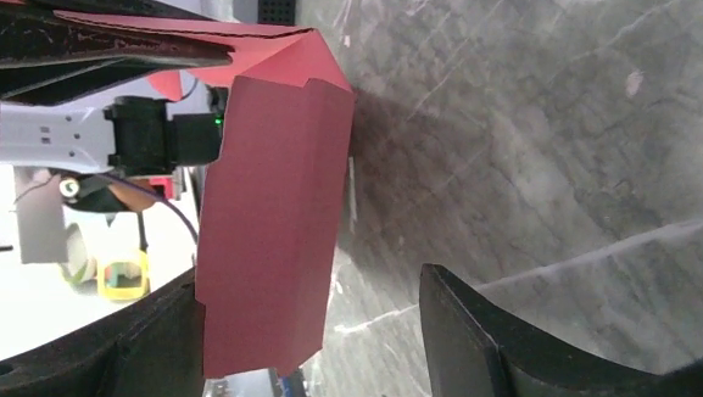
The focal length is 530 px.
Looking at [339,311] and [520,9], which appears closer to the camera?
[520,9]

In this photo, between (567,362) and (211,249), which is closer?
(567,362)

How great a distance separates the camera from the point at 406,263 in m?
0.234

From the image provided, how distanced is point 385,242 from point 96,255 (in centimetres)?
342.9

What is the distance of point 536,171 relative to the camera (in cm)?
15.2

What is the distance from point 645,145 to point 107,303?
11.782ft

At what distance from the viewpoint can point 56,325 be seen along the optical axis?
312.7cm

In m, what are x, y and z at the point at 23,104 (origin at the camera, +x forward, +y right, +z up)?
(0.196, -0.124, 0.036)

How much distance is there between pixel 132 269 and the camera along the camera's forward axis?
10.533 ft

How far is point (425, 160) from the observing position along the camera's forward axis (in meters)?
0.211

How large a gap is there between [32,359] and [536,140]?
0.431 ft

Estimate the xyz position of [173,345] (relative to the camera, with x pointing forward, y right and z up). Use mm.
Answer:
(109, -37, -31)

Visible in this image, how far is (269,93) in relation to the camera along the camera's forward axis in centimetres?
13.3

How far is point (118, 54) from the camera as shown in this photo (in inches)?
6.58

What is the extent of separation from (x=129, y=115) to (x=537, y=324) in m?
0.505

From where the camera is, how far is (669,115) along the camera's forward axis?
0.372 ft

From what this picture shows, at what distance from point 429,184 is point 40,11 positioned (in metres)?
0.143

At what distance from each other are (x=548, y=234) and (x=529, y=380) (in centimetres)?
9.2

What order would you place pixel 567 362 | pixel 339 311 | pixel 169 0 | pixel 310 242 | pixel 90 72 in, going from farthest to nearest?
pixel 169 0 > pixel 339 311 > pixel 90 72 > pixel 310 242 > pixel 567 362

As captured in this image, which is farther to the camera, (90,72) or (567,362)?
(90,72)

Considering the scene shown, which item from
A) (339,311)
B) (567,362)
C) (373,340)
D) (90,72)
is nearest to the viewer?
(567,362)

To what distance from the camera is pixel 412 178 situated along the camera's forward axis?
0.731 feet

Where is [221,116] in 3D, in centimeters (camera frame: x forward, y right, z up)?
(61.6, -15.3, 9.6)
